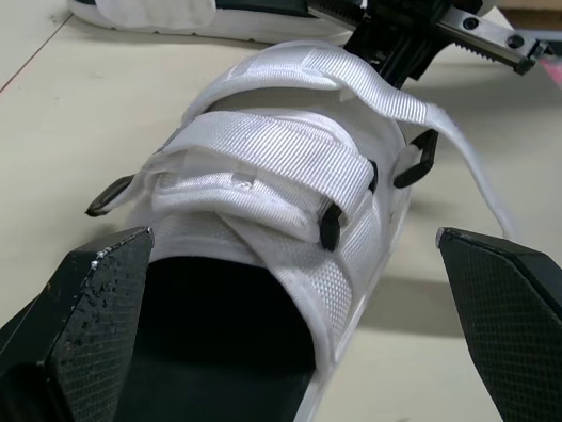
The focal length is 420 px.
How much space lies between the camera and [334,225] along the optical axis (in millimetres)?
122

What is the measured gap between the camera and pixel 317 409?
0.467 ft

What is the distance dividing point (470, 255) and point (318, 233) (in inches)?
1.75

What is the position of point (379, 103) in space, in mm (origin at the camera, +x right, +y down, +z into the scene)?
(33, -36, 143)

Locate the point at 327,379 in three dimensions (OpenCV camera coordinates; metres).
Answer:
(0.016, 0.058, 0.146)

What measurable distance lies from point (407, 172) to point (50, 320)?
5.39 inches

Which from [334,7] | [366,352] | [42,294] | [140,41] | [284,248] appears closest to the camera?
[42,294]

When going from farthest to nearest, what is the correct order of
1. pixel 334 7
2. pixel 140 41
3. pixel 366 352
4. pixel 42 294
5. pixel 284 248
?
pixel 140 41, pixel 334 7, pixel 366 352, pixel 284 248, pixel 42 294

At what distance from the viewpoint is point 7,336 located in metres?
0.059

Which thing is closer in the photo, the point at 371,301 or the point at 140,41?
the point at 371,301

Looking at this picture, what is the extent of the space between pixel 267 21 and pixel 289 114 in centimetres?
21.1

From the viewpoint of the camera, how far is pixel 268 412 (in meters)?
0.131

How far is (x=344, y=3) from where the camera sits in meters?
0.221

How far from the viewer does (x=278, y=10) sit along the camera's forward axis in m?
0.310

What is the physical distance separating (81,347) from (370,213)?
101 millimetres

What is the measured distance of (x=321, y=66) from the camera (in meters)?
0.138

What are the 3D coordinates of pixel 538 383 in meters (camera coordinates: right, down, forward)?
(0.040, 0.027, 0.068)

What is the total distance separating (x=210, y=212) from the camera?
12.8cm

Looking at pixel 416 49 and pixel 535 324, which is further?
pixel 416 49

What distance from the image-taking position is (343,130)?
0.447ft

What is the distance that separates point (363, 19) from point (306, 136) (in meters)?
0.111

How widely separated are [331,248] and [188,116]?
0.252 feet

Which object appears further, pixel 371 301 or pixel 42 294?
pixel 371 301
